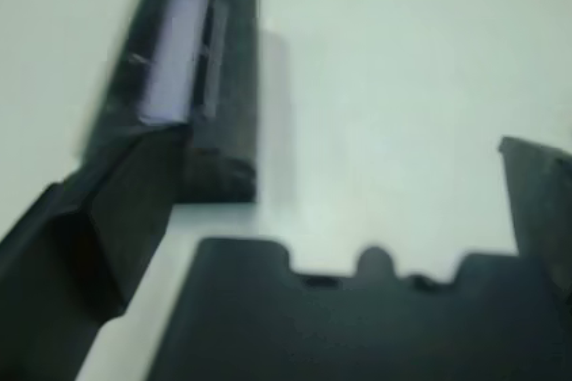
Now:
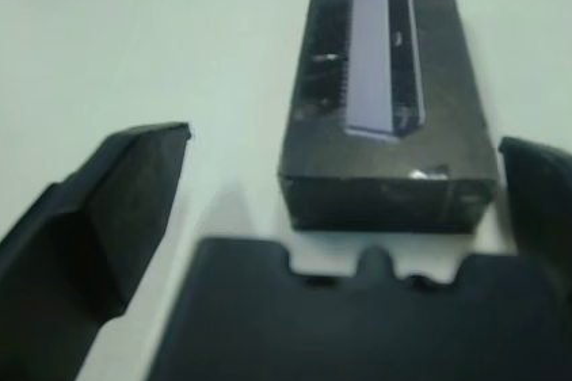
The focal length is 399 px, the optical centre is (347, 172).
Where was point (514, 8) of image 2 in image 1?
[321, 25]
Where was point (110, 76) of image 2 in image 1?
out of view
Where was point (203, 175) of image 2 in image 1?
[11, 158]
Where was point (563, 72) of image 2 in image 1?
[347, 80]
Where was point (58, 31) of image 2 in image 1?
out of view
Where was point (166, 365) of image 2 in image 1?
on the gripper
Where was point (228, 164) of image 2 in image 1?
[37, 148]
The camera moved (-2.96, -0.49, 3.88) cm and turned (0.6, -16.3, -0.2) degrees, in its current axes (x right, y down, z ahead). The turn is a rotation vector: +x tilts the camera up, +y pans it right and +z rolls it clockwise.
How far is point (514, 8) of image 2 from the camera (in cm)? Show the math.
In image 1: (321, 25)
Lens distortion: small
Corrected for the turn = (321, 25) rotated by (-0.6, 16.3, 0.2) degrees = (436, 27)
Disparity in x = 436 - 514 = -78 px
Pixels from centre = 436 - 347 = 89 px
Depth = (focal length · move right - pixels from centre · move ahead) / disparity = (399 · (-2.96) - 89 · 3.88) / (-78) = (-1181.04 - 345.32) / (-78) = -1526.36 / (-78) = 19.6 cm
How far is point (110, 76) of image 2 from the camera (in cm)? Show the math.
In image 1: out of view, so can't triangulate
Estimated depth ≈ 17.7 cm
